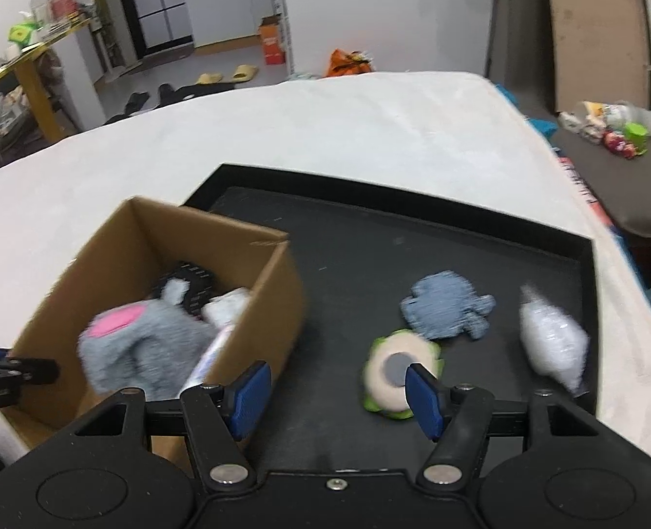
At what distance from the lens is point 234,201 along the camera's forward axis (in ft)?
1.31

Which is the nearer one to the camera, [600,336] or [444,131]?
[600,336]

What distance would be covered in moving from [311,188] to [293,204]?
0.03 metres

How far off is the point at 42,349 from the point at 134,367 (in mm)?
83

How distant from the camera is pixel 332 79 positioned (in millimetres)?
624

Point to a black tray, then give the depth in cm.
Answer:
(424, 232), 33.9 cm

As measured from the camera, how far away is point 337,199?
37.2 centimetres

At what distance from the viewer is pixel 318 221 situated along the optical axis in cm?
36.4

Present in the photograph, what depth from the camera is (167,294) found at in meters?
0.28

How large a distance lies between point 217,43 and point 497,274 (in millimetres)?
2784

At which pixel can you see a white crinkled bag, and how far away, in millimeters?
(551, 344), 216 millimeters

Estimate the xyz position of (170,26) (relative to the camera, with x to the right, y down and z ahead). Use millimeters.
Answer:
(-1378, -2111, 2486)

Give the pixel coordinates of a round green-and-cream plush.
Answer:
(398,375)

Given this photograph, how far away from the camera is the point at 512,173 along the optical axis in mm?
399

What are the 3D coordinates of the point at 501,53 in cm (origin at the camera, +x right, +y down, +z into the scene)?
(77.3, -95.5, 128.3)

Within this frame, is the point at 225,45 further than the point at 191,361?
Yes

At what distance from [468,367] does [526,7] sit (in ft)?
2.37

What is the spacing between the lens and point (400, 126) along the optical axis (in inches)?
19.23

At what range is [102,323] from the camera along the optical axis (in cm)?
21.2

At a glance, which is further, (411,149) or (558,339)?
(411,149)
